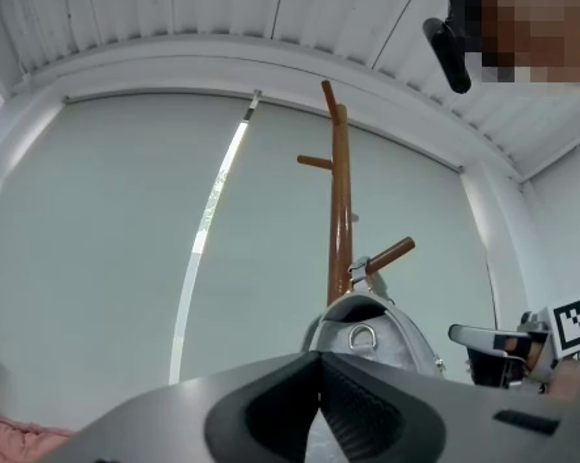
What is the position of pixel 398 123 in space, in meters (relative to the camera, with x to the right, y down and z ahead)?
(0.766, -0.818, 1.249)

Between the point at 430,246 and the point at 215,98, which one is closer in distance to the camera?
the point at 430,246

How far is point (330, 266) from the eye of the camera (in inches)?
9.88

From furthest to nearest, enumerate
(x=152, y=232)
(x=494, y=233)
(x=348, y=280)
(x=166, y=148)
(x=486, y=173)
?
(x=486, y=173), (x=494, y=233), (x=166, y=148), (x=152, y=232), (x=348, y=280)

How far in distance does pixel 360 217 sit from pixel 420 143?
3.343 ft

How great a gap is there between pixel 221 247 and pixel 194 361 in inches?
15.66

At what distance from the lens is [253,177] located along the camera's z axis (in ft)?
2.926

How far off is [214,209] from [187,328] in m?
0.450

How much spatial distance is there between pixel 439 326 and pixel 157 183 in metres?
1.440

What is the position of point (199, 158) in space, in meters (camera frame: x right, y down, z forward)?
(-0.422, -0.342, 0.886)

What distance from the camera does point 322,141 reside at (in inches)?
43.65

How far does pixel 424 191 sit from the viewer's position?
1127mm

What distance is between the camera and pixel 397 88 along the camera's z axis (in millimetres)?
1122

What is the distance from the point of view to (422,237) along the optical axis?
939 millimetres

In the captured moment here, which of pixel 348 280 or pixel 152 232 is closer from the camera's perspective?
pixel 348 280

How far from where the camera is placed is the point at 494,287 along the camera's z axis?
0.898 metres

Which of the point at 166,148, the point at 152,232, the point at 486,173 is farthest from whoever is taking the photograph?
the point at 486,173

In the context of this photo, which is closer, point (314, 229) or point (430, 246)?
point (314, 229)

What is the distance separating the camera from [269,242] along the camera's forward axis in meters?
0.759

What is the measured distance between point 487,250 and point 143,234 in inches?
79.89

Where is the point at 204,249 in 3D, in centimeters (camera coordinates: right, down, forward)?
(-31.1, 5.9, 70.1)

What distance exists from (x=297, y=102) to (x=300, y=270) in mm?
1099

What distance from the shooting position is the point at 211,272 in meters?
0.666
